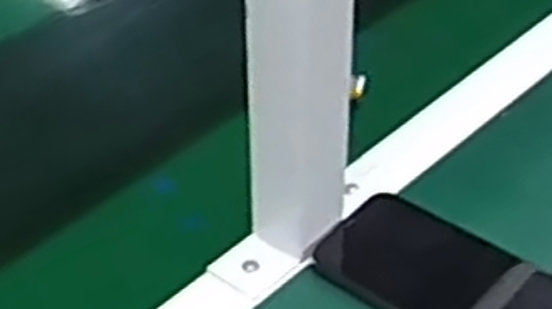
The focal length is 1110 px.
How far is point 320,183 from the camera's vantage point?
619 millimetres

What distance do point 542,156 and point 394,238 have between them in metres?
0.13

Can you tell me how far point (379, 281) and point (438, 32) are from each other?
98.9cm

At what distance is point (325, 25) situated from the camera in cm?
56.2

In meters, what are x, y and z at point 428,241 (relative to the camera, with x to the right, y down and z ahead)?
(0.088, 0.051, 0.647)

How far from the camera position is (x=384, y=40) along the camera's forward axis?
1.64 m

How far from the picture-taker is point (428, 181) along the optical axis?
705mm

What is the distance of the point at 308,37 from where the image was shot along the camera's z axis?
56.2cm

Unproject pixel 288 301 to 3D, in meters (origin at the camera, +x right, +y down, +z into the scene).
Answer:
(0.007, 0.081, 0.609)

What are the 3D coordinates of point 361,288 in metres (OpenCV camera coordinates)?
(0.048, 0.076, 0.629)

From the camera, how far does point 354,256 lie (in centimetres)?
65.5

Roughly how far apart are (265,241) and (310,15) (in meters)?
0.15

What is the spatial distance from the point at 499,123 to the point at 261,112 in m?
0.20

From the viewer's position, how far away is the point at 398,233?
2.148ft

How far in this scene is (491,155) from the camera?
71.9cm

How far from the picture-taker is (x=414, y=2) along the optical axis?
1.60 metres
